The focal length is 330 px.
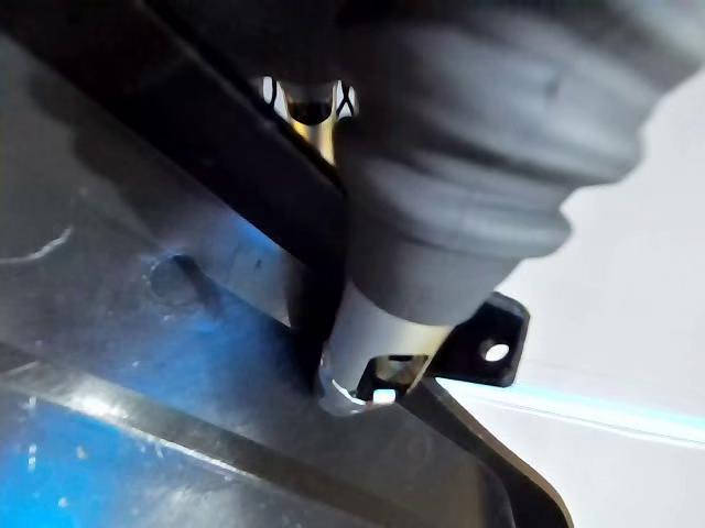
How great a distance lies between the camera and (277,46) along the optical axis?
0.236ft

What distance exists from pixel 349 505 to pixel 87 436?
0.294ft

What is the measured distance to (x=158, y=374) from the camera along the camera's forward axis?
0.103m

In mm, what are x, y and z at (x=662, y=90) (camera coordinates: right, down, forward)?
(45, -28, 50)

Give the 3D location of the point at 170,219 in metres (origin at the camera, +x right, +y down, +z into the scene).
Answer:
(-0.057, -0.016, 0.099)

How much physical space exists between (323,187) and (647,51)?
7.2 cm

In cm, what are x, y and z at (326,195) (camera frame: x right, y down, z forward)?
(-1.0, -2.3, 9.7)

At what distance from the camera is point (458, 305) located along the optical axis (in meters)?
0.068

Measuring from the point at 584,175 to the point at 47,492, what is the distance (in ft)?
0.504

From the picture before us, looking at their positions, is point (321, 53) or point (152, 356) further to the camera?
point (152, 356)

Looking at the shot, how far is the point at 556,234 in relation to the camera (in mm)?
60

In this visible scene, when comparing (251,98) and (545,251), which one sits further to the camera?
(251,98)

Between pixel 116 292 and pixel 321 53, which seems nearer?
pixel 321 53

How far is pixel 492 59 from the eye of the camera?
1.70 inches

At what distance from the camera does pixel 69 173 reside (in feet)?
0.298

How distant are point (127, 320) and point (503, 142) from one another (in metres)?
0.111

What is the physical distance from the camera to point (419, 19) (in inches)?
1.70

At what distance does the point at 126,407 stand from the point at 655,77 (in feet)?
0.471

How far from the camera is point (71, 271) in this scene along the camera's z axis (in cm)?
9.7

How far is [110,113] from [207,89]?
2.7 cm

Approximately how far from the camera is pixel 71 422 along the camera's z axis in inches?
3.83
